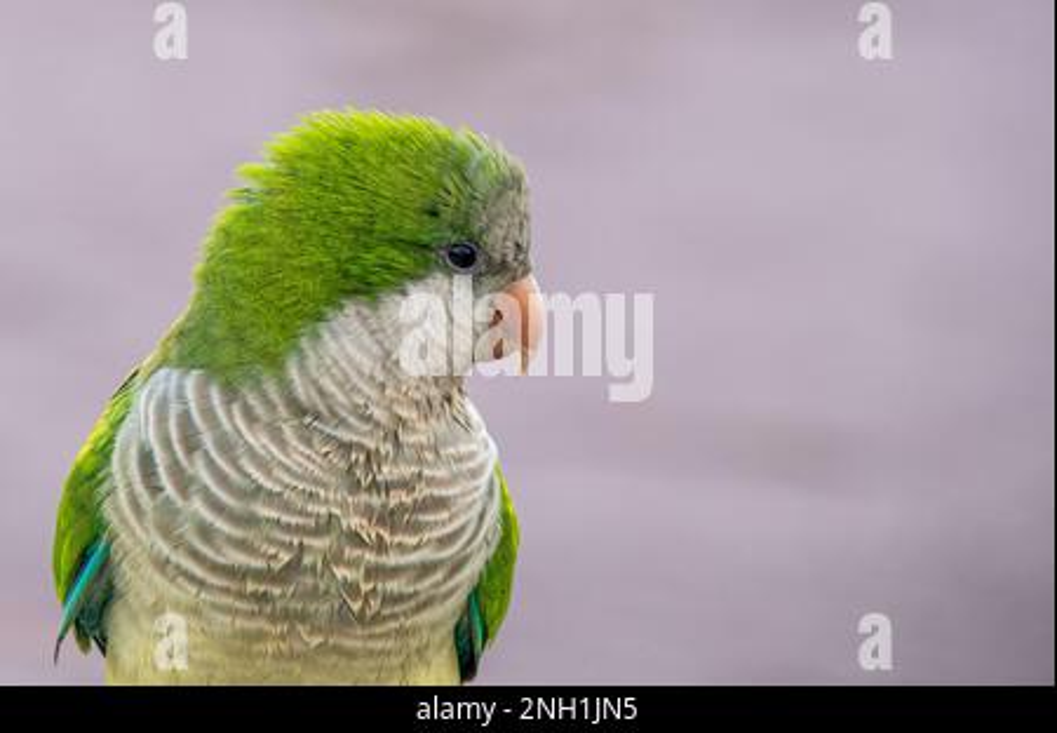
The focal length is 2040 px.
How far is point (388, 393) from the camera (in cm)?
36.6
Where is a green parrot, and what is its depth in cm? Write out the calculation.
Position in the image: (308, 431)
Edge pixels: (210, 680), (431, 120)
Apparent span = √((431 - 210)² + (680 - 120)²) = 602 px
Physical span ≈ 10.8 cm
Depth = focal length · physical span / apparent span = 2040 · 10.8 / 602 = 36.6 cm
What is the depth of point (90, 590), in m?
0.386
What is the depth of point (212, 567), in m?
0.363
